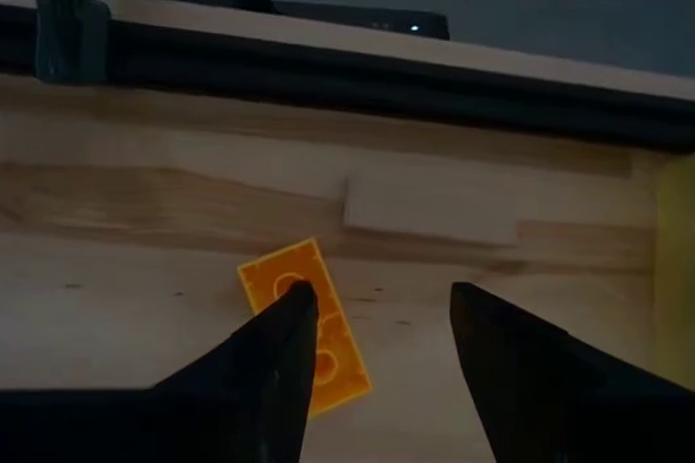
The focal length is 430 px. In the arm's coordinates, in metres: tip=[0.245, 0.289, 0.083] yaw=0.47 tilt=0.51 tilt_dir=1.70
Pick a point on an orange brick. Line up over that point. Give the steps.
Orange brick: pixel (341, 355)
Where the gripper would land: (338, 296)
Offset right in the image ≈ -0.001 m
Offset up in the image ≈ -0.023 m
Image right, in the arm's axes = (cos(yaw), sin(yaw)) = (cos(0.47), sin(0.47)) = (0.892, 0.453)
Image up, in the arm's axes = (-sin(yaw), cos(yaw)) = (-0.453, 0.892)
Move = offset right × image right + offset up × image up = -0.001 × (0.892, 0.453) + (-0.023) × (-0.453, 0.892) = (0.010, -0.021) m
Target = tip + move = (0.245, 0.289) + (0.010, -0.021) = (0.255, 0.268) m
Length of the move = √(0.010² + (-0.021)²) = 0.023 m
Lined up already (within 0.02 m)? 0.023 ≥ 0.02, so no
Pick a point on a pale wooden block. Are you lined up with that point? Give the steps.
Pale wooden block: pixel (430, 211)
Where the gripper would land: (338, 296)
Offset right in the image ≈ 0.038 m
Offset up in the image ≈ 0.037 m
Image right, in the arm's axes = (cos(yaw), sin(yaw)) = (cos(0.47), sin(0.47)) = (0.892, 0.453)
Image up, in the arm's axes = (-sin(yaw), cos(yaw)) = (-0.453, 0.892)
Move = offset right × image right + offset up × image up = 0.038 × (0.892, 0.453) + 0.037 × (-0.453, 0.892) = (0.017, 0.050) m
Target = tip + move = (0.245, 0.289) + (0.017, 0.050) = (0.262, 0.339) m
Length of the move = √(0.017² + 0.050²) = 0.053 m
Lined up (within 0.02 m)? 0.053 ≥ 0.02, so no
